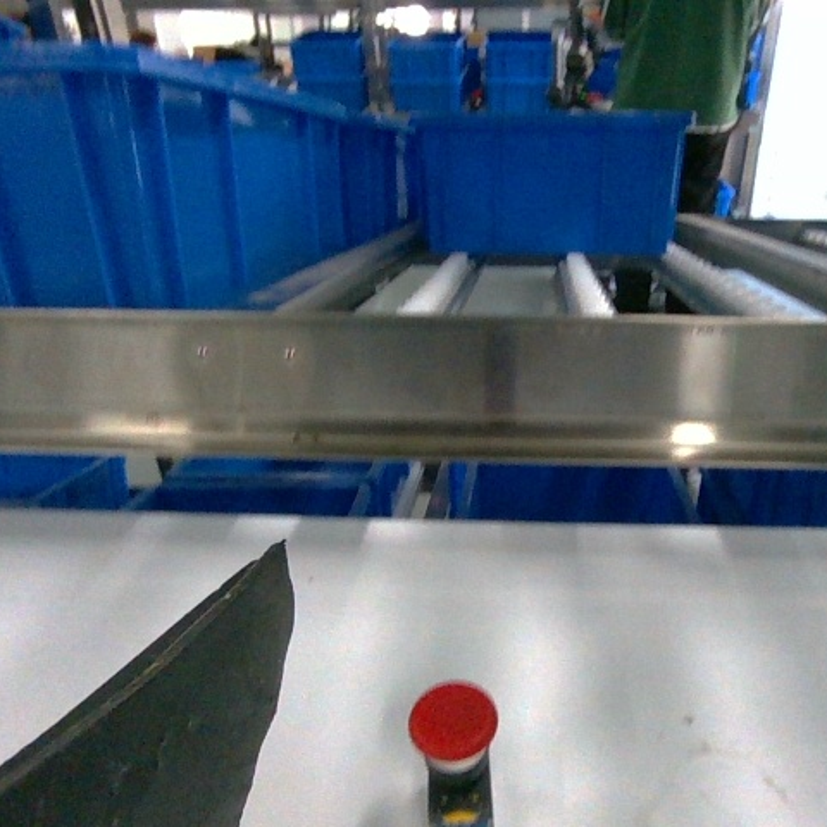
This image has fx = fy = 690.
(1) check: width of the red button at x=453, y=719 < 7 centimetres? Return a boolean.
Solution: True
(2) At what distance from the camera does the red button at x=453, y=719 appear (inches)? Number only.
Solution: 11.7
